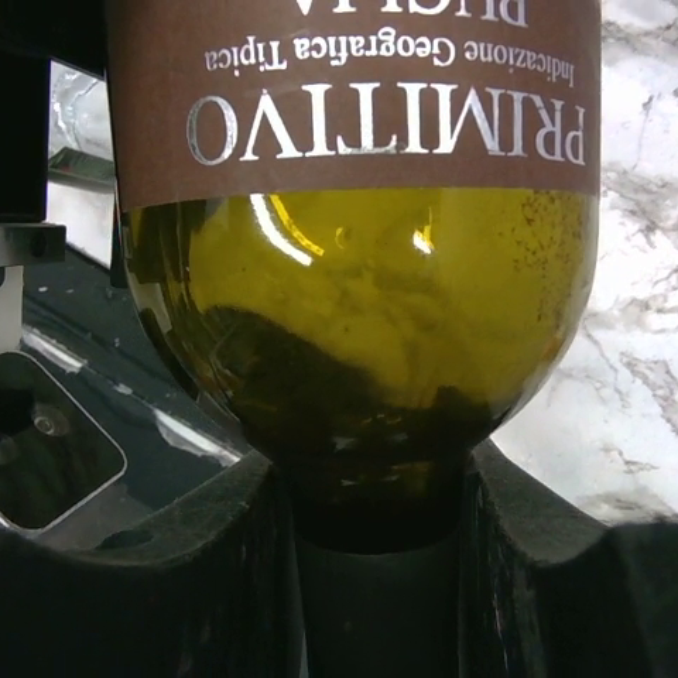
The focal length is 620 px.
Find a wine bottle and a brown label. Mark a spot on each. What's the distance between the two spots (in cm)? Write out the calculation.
Wine bottle: at (360, 137), depth ≈ 7.7 cm
Brown label: at (281, 95), depth ≈ 7.7 cm
Offset in the image plane ≈ 1.1 cm
Depth offset = 7.7 - 7.7 = 0.0 cm
Total distance = √(offset in the image plane² + depth offset²) = √(1.1² + 0.0²) = 1.1 cm
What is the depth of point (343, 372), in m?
0.09
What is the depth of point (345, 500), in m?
0.10
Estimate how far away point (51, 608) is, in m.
0.04
